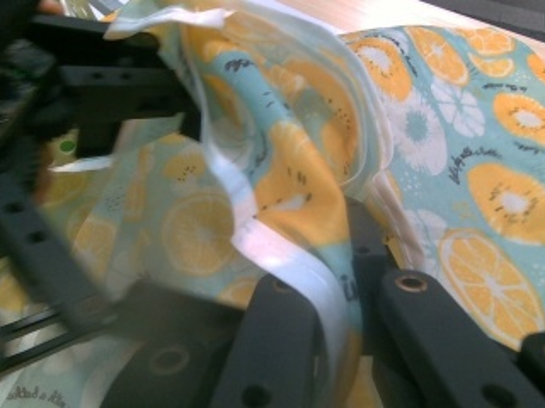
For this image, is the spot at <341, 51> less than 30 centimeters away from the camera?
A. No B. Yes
B
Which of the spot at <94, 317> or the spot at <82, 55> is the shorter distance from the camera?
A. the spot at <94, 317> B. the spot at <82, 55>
A
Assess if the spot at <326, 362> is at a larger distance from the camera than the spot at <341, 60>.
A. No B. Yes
A
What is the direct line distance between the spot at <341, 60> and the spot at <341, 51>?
0.3 centimeters.
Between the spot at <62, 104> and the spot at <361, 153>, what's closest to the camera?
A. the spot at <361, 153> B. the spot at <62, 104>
B
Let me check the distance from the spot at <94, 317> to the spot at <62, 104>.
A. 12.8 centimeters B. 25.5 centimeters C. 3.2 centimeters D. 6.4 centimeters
D
